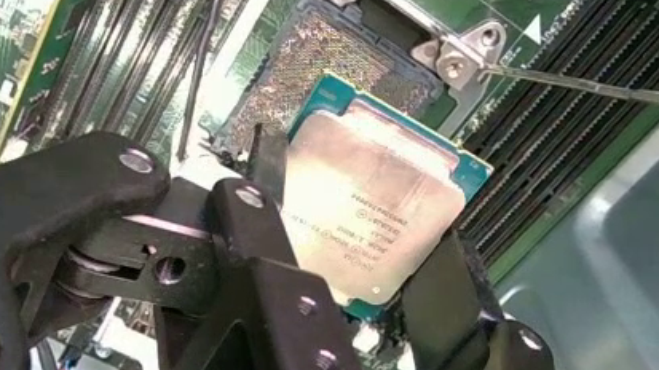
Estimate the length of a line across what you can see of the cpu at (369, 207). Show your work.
True span ~ 4.1 cm
Edges: (285, 155), (433, 246)
Apparent span = sqrt((433 - 285)**2 + (246 - 155)**2) = 174 px
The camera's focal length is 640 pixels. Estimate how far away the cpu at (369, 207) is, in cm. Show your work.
Depth = focal length * true span / apparent span = 640 * 4.1 / 174 = 15.1 cm
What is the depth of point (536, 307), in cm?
21.4
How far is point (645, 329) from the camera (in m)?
0.17
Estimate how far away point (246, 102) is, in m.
0.20
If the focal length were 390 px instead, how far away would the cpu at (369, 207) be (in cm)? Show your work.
Depth = focal length * true span / apparent span = 390 * 4.1 / 174 = 9.2 cm
